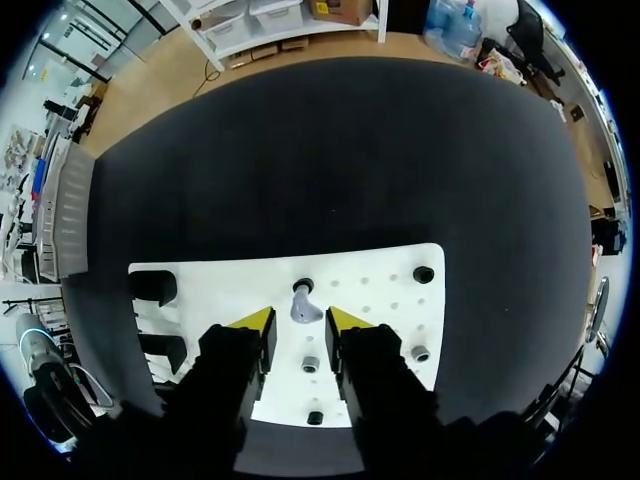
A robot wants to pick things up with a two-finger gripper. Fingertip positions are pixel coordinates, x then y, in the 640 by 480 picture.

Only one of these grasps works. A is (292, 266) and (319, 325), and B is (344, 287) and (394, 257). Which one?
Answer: A

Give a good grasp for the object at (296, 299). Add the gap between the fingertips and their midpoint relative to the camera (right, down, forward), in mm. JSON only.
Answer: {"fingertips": [[283, 308], [331, 282]], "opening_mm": 36, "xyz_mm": [0, 40, 129]}

